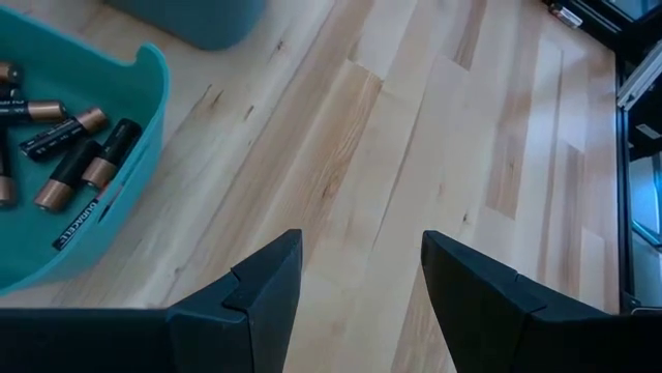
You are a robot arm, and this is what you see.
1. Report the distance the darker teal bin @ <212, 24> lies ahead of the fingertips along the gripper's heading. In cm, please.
Around 16.9 centimetres.
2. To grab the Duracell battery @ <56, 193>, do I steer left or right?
Left.
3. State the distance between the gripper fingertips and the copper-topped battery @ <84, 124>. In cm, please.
Around 21.0 centimetres.
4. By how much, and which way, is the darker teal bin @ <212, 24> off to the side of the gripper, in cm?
Left 9.8 centimetres.
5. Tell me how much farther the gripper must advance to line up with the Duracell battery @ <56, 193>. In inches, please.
Around 3.5 inches.
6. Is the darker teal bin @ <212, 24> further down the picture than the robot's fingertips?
No.
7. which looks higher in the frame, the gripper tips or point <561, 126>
Point <561, 126>.
